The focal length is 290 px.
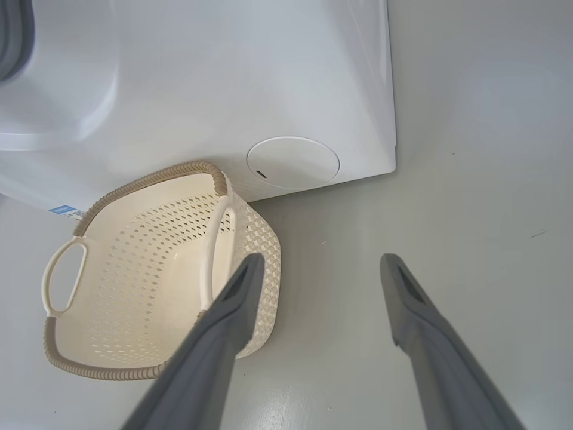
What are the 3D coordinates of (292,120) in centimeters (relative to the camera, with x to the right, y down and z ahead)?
(0.6, -8.4, 26.0)

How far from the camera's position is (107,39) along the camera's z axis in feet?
0.71

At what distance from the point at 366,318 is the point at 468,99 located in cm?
29.1

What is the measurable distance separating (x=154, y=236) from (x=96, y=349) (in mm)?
163

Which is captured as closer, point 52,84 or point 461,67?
point 52,84

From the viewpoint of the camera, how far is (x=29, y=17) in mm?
213

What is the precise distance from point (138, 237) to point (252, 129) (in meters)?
0.28

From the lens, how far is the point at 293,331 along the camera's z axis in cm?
33.5

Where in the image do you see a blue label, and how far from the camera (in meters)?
(62, 210), 0.506 meters

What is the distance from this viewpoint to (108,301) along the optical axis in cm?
42.1

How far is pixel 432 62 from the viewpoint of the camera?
393 mm

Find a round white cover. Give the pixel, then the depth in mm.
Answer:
(293, 163), 325 mm

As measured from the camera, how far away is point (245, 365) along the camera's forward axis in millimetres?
350

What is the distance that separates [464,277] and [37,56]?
16.42 inches

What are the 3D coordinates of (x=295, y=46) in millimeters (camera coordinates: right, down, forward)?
(6, -112, 194)

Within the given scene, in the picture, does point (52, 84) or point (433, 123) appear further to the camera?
point (433, 123)

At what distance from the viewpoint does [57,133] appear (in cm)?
32.9

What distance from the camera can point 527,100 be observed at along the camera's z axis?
30.3 centimetres

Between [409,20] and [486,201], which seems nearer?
[486,201]

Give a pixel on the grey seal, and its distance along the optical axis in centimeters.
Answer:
(8,54), 24.6 centimeters
